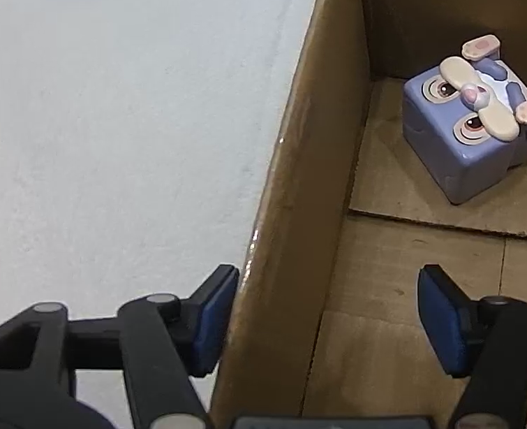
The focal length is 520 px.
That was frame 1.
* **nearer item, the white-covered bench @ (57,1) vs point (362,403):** point (362,403)
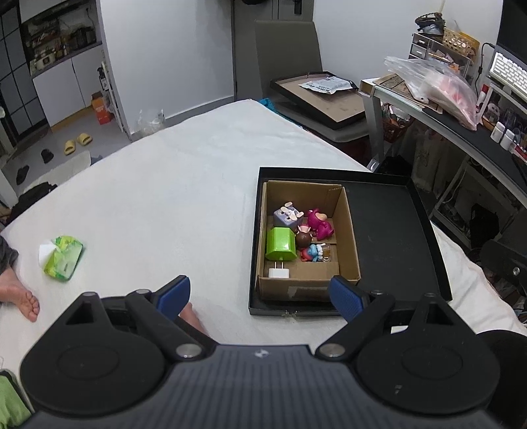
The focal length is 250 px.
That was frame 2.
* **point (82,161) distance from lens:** 142 cm
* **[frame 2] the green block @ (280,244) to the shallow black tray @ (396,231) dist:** 28 cm
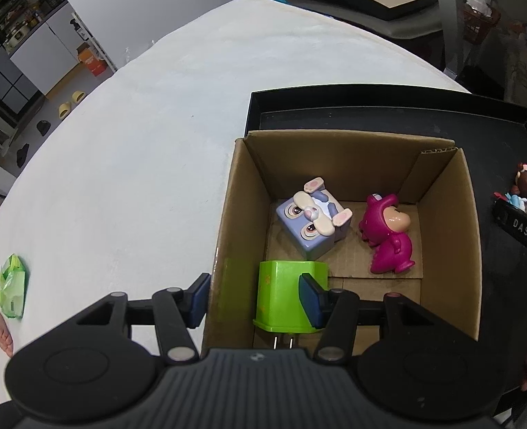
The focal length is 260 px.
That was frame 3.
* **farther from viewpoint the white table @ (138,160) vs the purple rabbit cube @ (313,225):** the white table
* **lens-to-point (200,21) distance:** 46 cm
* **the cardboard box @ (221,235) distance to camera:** 14 cm
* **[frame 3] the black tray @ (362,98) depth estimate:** 25 cm
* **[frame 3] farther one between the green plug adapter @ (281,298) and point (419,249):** point (419,249)
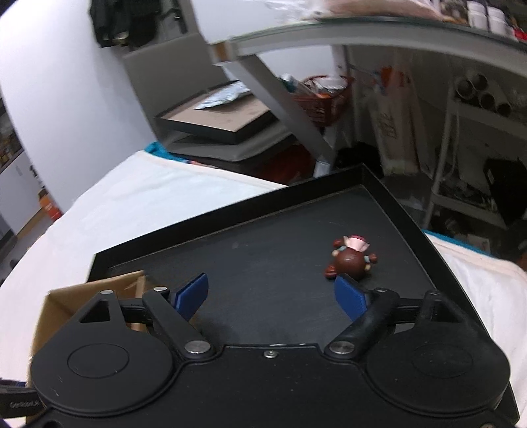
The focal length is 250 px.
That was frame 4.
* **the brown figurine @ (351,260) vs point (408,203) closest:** the brown figurine @ (351,260)
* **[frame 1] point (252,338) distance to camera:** 13 cm
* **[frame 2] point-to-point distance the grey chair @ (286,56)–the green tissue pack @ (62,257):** 111 cm
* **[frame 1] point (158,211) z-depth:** 25 cm
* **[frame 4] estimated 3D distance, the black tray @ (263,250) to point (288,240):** 3 cm
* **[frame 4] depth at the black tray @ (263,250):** 28 cm
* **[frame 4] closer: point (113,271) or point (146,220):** point (113,271)
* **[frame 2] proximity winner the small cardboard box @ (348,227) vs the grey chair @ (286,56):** the small cardboard box
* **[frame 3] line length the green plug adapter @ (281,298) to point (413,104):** 26 cm
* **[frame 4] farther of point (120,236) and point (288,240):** point (120,236)
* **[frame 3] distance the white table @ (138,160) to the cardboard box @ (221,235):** 24 cm
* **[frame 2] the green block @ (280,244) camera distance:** 42 cm
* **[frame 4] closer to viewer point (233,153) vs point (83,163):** point (233,153)
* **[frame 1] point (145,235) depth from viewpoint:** 24 cm
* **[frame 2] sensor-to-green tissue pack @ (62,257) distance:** 40 cm
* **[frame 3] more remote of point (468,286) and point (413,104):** point (413,104)
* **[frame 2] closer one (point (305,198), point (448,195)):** point (305,198)
